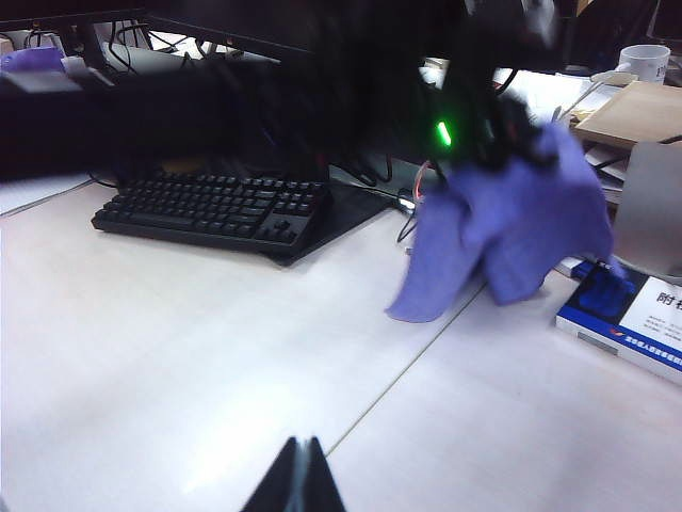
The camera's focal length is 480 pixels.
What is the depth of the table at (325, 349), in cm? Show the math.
True span ≈ 65.4 cm
Edge pixels: (7, 349), (590, 349)
Apparent span = 590 − 7 = 583 px
Distance = focal length × true span / apparent span = 480 × 65.4 / 583 = 53.8 cm
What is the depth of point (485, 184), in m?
0.401
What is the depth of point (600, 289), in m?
0.514
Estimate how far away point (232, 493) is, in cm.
40.8
